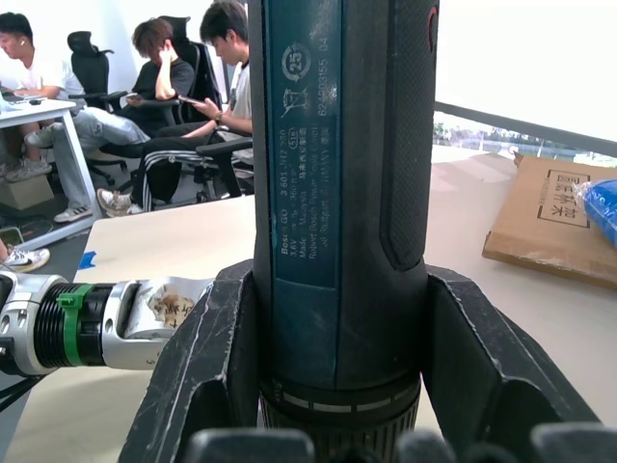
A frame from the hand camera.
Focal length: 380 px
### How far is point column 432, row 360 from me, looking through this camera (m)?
0.079

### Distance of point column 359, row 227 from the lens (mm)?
66

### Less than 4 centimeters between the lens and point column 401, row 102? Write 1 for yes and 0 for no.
0

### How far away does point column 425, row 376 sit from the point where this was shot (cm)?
8.4

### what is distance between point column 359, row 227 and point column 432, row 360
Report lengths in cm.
3.6

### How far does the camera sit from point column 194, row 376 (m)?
0.057

